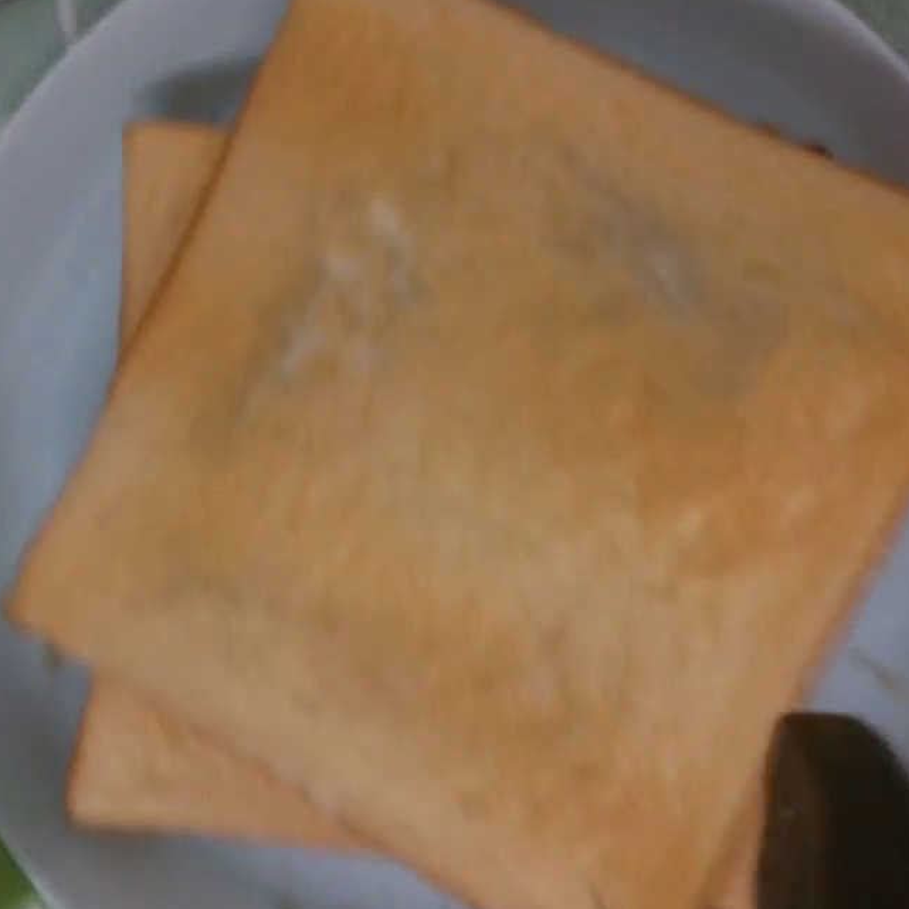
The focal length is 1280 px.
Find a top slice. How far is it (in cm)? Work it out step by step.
Pixel: (509, 475)
Edges: (157, 301), (836, 623)
Span in the image = sqrt((836 - 157)**2 + (623 - 301)**2) = 751 px
Real span ~ 11.5 cm
Depth = focal length * real span / span in the image = 1280 * 11.5 / 751 = 19.6 cm
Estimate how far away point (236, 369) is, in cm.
20.1
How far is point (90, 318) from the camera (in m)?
0.246
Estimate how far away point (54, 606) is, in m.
0.208
